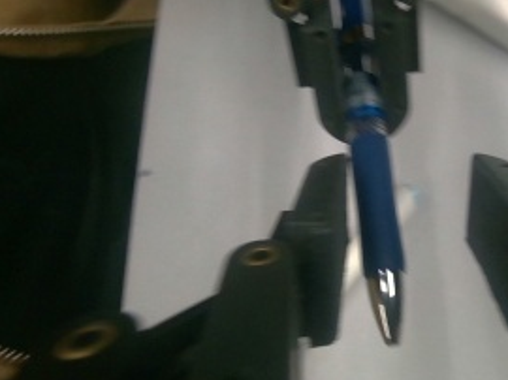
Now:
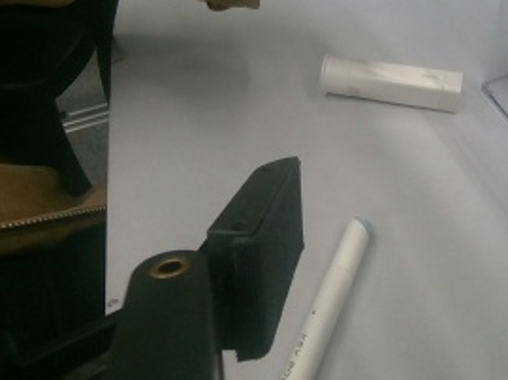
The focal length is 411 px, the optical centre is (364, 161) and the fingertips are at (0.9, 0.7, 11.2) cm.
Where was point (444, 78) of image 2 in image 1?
out of view
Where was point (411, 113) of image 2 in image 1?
out of view
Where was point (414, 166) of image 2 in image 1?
[493, 138]
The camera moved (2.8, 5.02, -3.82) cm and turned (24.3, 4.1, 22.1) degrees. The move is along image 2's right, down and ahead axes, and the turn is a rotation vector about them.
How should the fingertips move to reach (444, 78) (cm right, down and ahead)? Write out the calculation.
Same point in image 1: out of view, so can't triangulate
Estimated depth: about 25.5 cm
Right of the camera = (x - centre x) * depth / focal length = (444 - 364) * 25.5 / 411 = 5.0 cm
Down from the camera = (y - centre y) * depth / focal length = (78 - 161) * 25.5 / 411 = -5.1 cm
From the fingertips = (right, down, depth) - fingertips = (5.0, -5.1, 25.5) - (0.9, 0.7, 11.2) = (4.1, -5.8, 14.3) cm
Would the fingertips close on that exact spot? no
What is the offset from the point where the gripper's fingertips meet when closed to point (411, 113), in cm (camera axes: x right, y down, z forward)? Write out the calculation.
Same point in image 1: out of view, so can't triangulate
Estimated depth: about 26.6 cm
Right of the camera = (x - centre x) * depth / focal length = (411 - 364) * 26.6 / 411 = 3.0 cm
Down from the camera = (y - centre y) * depth / focal length = (113 - 161) * 26.6 / 411 = -3.1 cm
From the fingertips = (right, down, depth) - fingertips = (3.0, -3.1, 26.6) - (0.9, 0.7, 11.2) = (2.1, -3.8, 15.4) cm
Would the fingertips close on that exact spot? no
